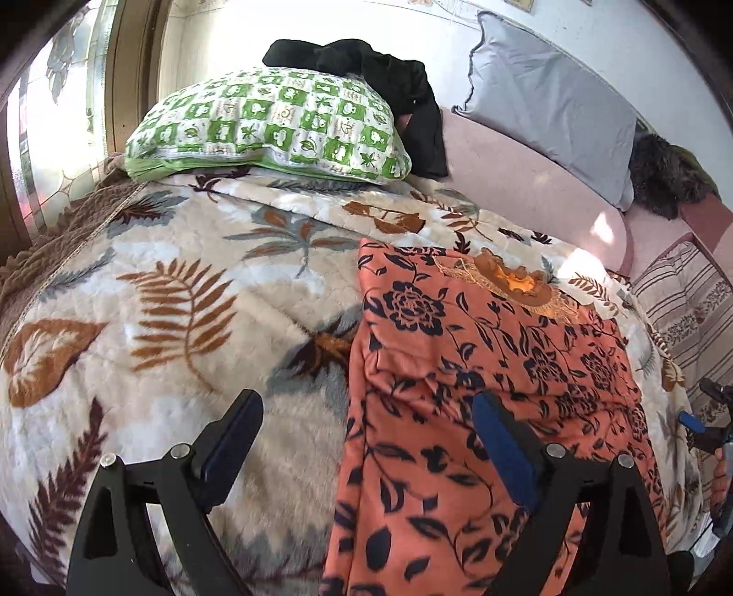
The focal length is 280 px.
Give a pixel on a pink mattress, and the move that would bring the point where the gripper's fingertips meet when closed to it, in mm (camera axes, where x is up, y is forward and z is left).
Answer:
[527,184], offset (330, 377, -366)

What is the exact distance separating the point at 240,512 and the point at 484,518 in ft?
0.554

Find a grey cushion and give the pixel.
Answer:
[550, 106]

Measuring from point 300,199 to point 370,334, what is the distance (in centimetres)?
23.4

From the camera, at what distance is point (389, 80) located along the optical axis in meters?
0.426

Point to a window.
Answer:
(60, 115)

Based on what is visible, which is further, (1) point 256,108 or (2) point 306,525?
(1) point 256,108

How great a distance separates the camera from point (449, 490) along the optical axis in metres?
0.164

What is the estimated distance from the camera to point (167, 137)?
285mm

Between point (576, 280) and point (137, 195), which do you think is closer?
point (137, 195)

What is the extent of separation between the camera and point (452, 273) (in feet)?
1.165

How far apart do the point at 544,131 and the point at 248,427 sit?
827 millimetres

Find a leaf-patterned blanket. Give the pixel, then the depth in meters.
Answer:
(183,298), 0.233 meters

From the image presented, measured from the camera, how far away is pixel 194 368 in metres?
0.180

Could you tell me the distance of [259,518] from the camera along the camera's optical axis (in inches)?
5.14

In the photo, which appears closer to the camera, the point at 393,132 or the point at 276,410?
the point at 276,410

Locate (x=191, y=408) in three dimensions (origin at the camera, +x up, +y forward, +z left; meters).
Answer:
(-0.063, 0.155, 0.117)

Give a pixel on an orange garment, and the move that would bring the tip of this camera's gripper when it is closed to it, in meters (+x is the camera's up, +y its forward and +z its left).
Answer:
(481, 367), offset (-0.015, 0.116, -0.110)

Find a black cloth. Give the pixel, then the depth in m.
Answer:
(390, 83), 0.429 m

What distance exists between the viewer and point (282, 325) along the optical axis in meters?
0.236

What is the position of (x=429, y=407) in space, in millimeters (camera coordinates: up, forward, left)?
(-71, 205, -50)

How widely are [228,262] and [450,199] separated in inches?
17.38

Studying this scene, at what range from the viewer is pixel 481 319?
294mm
